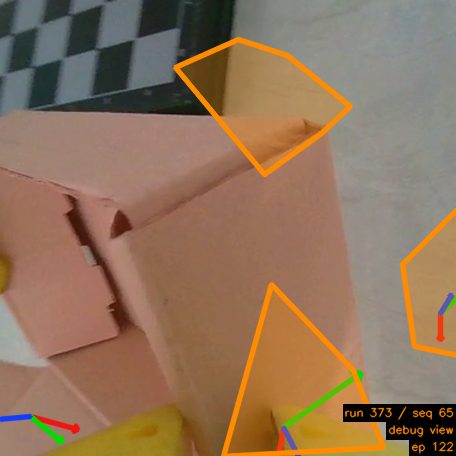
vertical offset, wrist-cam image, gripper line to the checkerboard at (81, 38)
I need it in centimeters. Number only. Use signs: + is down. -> -5.3
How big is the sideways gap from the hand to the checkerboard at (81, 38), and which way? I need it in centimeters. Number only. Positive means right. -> -11.7
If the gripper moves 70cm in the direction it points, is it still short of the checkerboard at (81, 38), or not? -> No
